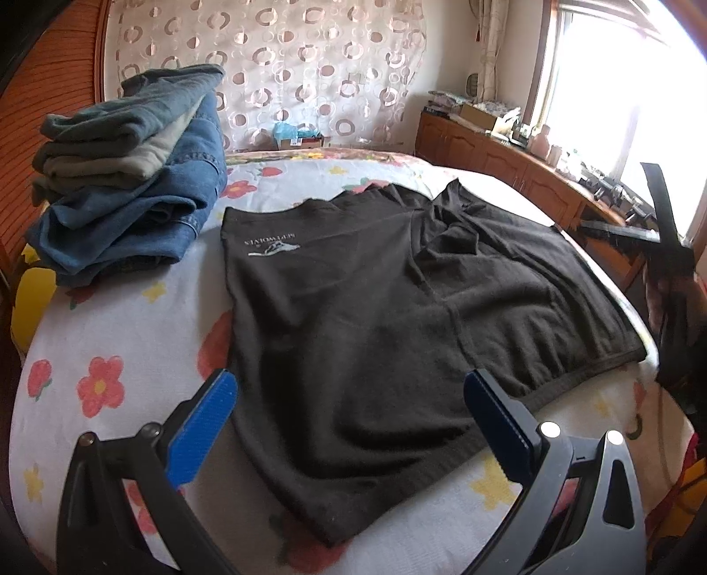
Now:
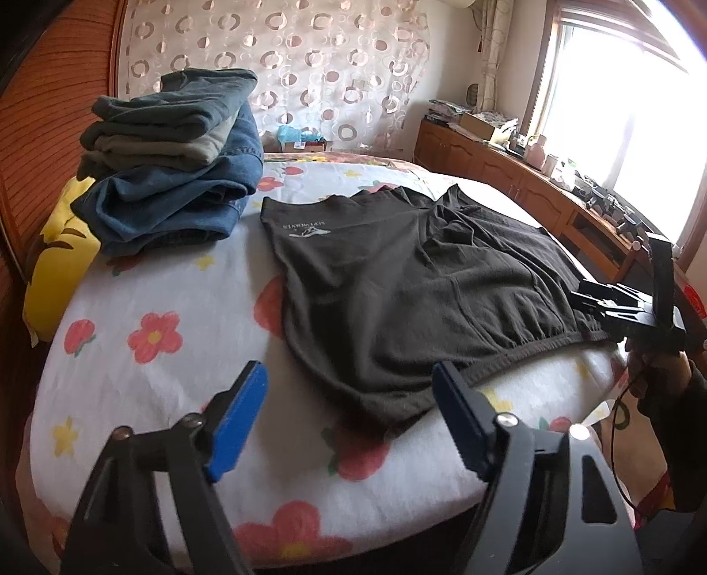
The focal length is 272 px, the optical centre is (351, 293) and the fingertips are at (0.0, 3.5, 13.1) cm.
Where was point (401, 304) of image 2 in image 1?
[380, 347]
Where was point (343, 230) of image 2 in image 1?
[315, 243]
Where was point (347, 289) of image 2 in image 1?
[306, 333]
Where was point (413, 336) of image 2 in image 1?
[393, 393]
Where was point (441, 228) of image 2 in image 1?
[438, 234]
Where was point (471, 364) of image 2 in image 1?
[468, 429]
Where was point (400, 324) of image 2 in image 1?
[376, 377]
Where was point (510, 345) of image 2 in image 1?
[521, 391]
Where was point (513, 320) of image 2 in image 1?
[525, 354]
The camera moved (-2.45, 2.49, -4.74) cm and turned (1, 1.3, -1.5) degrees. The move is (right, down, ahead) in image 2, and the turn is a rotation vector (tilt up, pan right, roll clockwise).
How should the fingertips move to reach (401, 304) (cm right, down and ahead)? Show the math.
Match in image 1: (380, 347)
Lens distortion: small
With the camera's turn undone = (380, 347) rotated by (-1, -1.3, 1.5) degrees = (372, 352)
Shift in y = 352 - 304 = 48 px
Pixels from centre = 352 - 293 = 59 px
Depth = (focal length × move down - pixels from centre × move ahead) / shift = (272 × 2.49 - 59 × (-4.74)) / 48 = (677.28 - (-279.66)) / 48 = 956.94 / 48 = 19.9 cm
Right of the camera = (x - centre x) × depth / focal length = (401 - 351) × 19.9 / 272 = 3.7 cm
Down from the camera = (y - centre y) × depth / focal length = (304 - 293) × 19.9 / 272 = 0.8 cm
Offset = (right, down, depth) - fingertips = (3.7, 0.8, 19.9) - (0.0, 3.5, 13.1) = (3.7, -2.7, 6.8) cm
Between the fingers? no
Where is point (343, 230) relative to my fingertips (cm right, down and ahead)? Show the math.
Match in image 1: (315, 243)
Lens distortion: small
With the camera's turn undone = (315, 243) rotated by (-1, -1.3, 1.5) degrees = (310, 247)
Shift in x = 310 - 343 = -33 px
Pixels from centre = 310 - 351 = -41 px
Depth = (focal length × move right - pixels from centre × move ahead) / shift = (272 × (-2.45) - (-41) × (-4.74)) / (-33) = (-666.4 - 194.34) / (-33) = -860.74 / (-33) = 26.1 cm
Right of the camera ≈ -0.8 cm
Down from the camera ≈ -6.2 cm
Offset = (right, down, depth) - fingertips = (-0.8, -6.2, 26.1) - (0.0, 3.5, 13.1) = (-0.8, -9.7, 13.0) cm
Between the fingers? no
